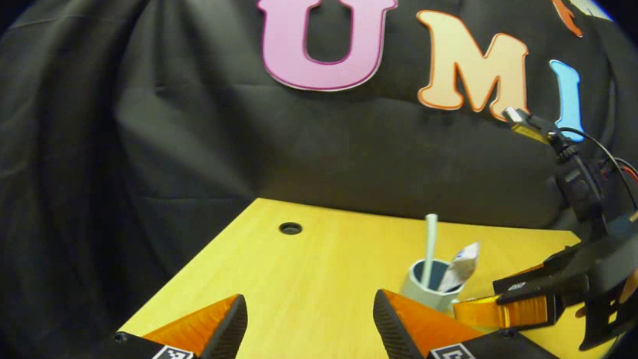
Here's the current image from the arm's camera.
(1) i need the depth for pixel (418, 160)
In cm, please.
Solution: 56.5 cm
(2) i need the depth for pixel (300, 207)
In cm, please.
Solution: 62.3 cm
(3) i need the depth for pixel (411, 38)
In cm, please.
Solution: 44.9 cm
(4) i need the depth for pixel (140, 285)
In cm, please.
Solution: 57.8 cm
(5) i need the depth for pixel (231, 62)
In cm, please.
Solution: 49.1 cm
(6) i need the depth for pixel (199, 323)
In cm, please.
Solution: 9.2 cm
